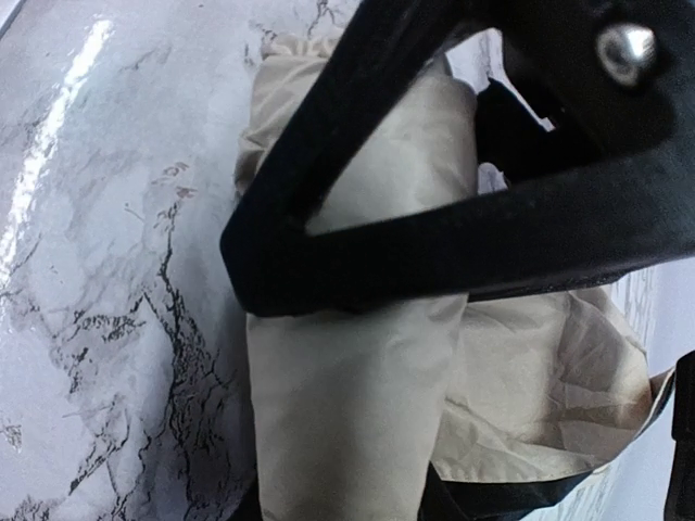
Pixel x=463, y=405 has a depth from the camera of 14 cm.
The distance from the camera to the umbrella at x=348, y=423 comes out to 6 cm.
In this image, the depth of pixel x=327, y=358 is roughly 7 cm.
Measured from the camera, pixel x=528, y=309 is 16 cm away.
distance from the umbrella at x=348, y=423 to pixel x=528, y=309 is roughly 13 cm
